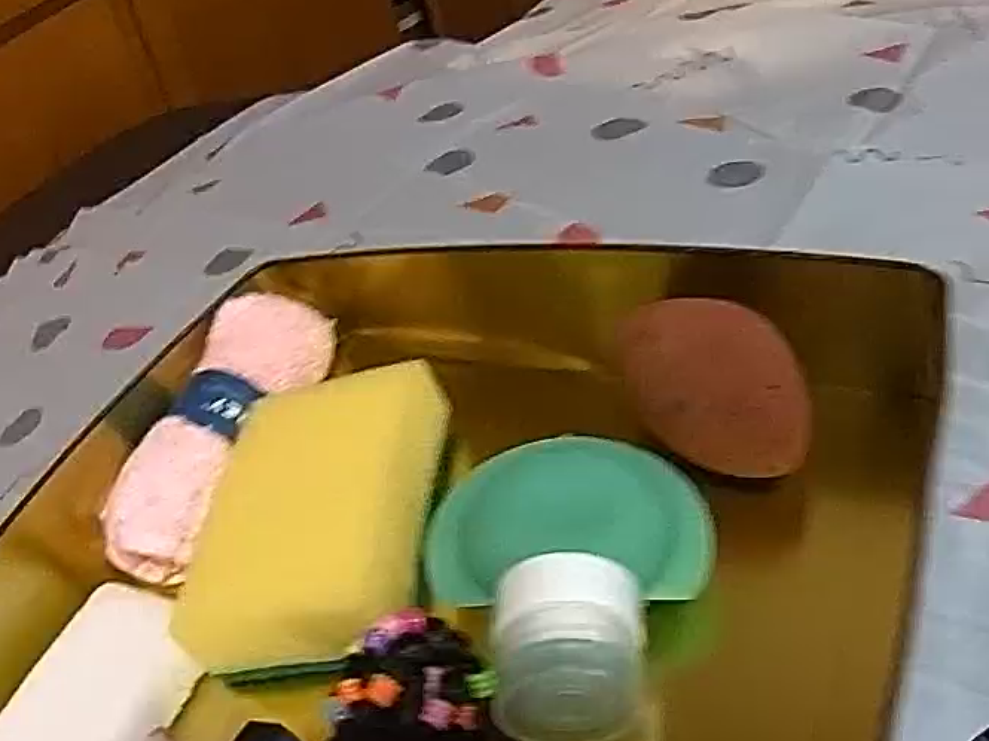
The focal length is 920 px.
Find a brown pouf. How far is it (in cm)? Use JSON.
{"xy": [716, 375], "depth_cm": 25.8}
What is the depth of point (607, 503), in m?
0.232
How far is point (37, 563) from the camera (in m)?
0.269
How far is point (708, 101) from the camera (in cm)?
50.6
